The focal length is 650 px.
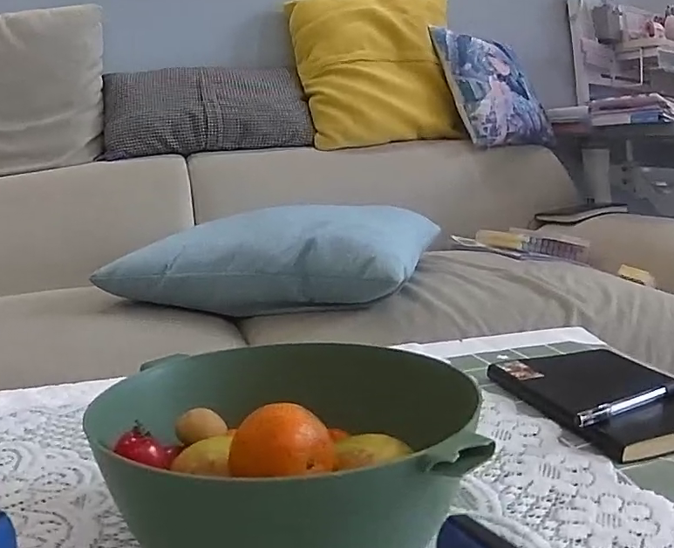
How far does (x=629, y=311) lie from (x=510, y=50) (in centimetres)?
107.5

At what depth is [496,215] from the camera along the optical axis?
158.3 cm

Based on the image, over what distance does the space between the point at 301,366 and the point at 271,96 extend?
47.72 inches

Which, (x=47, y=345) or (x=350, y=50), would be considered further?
(x=350, y=50)

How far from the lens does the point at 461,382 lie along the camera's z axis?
339 millimetres

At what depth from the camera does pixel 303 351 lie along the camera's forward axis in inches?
16.14

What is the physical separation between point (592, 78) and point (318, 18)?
87.5 cm

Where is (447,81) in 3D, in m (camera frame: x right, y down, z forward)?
(0.295, -0.497, 1.629)

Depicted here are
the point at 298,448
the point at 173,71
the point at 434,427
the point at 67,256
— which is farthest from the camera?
the point at 173,71

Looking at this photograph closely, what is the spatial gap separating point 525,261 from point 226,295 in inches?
22.39

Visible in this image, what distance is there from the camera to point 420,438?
361mm

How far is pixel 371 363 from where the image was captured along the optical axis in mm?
395

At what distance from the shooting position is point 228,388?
39.6 centimetres

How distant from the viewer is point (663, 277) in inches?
43.02

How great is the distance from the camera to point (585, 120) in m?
1.61

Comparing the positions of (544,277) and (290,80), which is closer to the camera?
(544,277)

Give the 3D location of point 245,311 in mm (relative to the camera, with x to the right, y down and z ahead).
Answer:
(-126, 52, 895)
